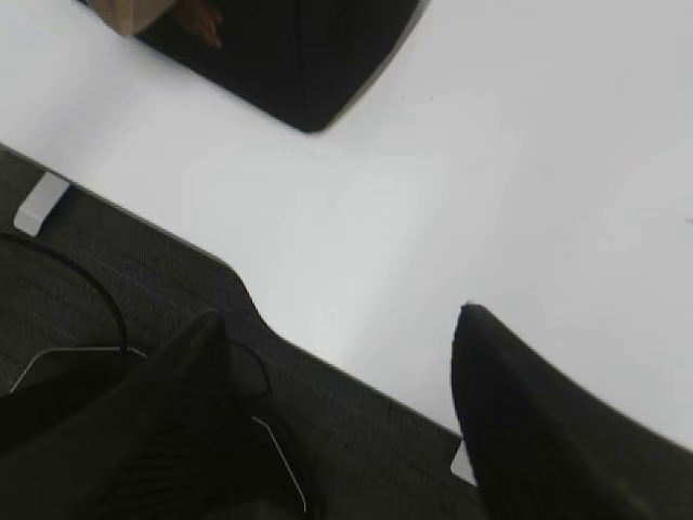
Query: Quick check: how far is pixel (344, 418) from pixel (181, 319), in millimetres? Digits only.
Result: 392
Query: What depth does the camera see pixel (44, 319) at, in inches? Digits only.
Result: 43.2
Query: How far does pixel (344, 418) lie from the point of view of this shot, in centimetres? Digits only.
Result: 103.8
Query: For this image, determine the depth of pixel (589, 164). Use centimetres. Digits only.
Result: 34.3
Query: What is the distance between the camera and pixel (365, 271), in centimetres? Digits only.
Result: 32.5
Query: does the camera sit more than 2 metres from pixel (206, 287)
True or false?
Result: false
